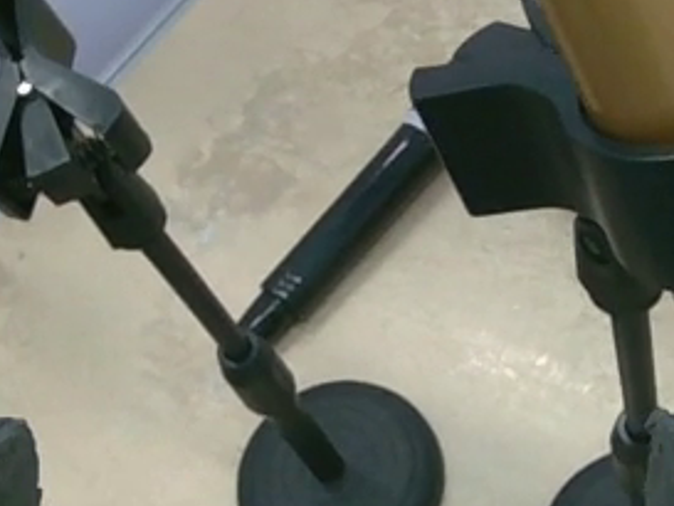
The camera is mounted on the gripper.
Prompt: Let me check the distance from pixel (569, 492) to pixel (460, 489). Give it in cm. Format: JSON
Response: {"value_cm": 5.7}

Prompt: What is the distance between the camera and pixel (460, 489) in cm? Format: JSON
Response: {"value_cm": 53.8}

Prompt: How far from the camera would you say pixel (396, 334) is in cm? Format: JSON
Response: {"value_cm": 60.2}

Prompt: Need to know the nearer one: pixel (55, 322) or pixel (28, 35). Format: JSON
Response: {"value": "pixel (28, 35)"}

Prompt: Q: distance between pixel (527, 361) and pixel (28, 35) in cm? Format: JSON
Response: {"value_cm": 34.1}

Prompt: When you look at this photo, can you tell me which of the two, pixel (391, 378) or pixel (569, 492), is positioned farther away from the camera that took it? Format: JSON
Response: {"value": "pixel (391, 378)"}

